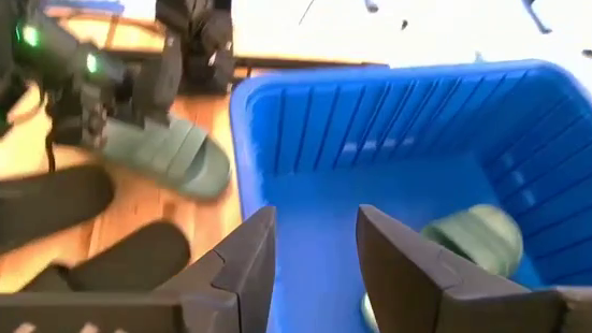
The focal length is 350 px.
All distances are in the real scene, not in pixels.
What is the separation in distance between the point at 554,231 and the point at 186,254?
1.642 feet

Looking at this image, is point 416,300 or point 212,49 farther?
point 212,49

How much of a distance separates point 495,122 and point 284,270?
1.260ft

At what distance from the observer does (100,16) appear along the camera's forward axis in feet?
2.208

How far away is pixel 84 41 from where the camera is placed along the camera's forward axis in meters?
0.327

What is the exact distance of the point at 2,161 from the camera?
1.615 feet

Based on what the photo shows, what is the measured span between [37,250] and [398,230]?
516mm

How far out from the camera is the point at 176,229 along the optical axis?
18.62 inches

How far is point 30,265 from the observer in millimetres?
431

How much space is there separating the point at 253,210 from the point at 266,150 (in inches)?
7.33

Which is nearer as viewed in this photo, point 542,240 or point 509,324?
point 509,324

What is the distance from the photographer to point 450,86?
1.482ft

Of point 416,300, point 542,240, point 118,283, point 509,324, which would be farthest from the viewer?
point 542,240

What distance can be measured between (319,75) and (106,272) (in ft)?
1.140

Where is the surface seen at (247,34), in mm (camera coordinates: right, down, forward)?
(-99, -269, 705)

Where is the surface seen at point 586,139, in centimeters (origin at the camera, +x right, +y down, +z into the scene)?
(36.0, -3.4, 43.8)

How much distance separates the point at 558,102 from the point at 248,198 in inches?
16.81

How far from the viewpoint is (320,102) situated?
427 mm

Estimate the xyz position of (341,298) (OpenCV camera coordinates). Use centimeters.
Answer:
(6.0, 17.5, 46.7)

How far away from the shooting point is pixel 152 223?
471mm

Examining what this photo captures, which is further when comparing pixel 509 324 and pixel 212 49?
pixel 212 49

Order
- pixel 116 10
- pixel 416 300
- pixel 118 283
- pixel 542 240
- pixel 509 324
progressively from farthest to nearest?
pixel 116 10 > pixel 542 240 > pixel 118 283 > pixel 416 300 > pixel 509 324

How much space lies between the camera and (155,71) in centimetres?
38.7
